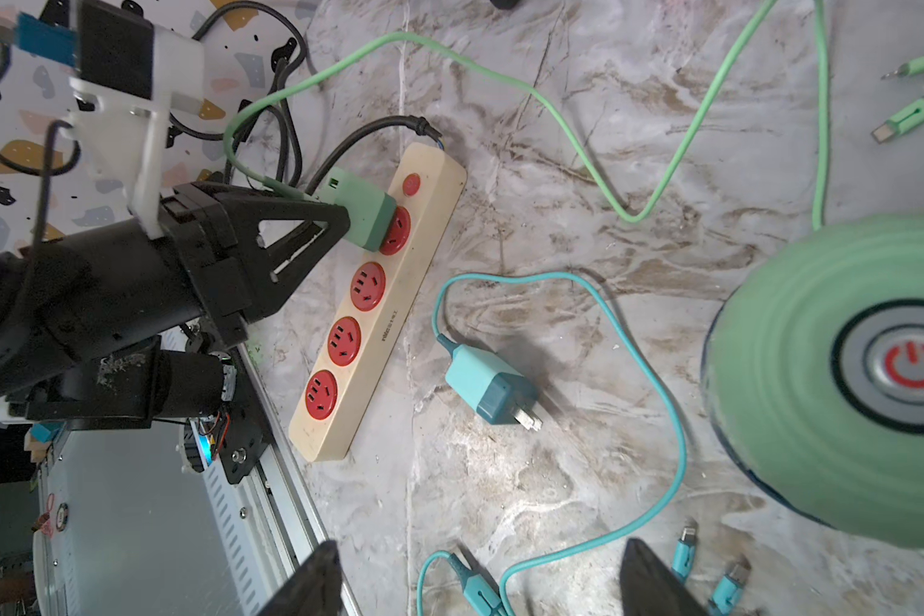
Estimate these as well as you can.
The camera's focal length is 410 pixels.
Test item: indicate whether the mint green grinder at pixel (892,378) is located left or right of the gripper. right
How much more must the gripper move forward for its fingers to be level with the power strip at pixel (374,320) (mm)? 215 mm
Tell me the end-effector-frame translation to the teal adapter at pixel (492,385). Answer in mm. right: 4 mm, down: 42 mm, forward: 131 mm
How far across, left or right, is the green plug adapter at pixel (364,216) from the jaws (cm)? left: 8.6 cm
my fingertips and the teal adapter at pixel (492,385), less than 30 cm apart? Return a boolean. true
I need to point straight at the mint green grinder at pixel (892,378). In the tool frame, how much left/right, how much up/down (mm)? right: 94 mm, up: 36 mm
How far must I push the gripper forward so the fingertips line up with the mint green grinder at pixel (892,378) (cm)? 1.8 cm
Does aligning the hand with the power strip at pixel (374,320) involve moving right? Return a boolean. false
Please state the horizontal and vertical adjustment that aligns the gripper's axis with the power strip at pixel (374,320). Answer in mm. left: 83 mm, down: 44 mm
